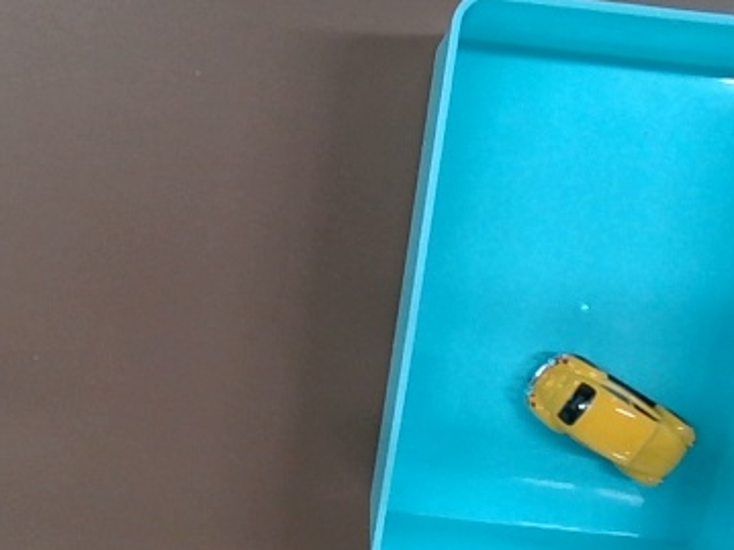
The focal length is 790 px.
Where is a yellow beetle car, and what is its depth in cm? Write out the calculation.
Pixel: (608, 418)
Endpoints: (535, 373), (678, 461)
Span in the image = √((678 − 535)² + (461 − 373)²) = 168 px
Real span ≈ 10.1 cm
Depth = focal length × real span ÷ span in the image = 790 × 10.1 ÷ 168 = 47.5 cm
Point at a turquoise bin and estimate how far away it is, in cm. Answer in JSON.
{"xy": [643, 185], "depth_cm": 46.7}
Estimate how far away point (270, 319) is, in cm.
49.5
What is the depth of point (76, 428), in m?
0.519
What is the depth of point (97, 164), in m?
0.474
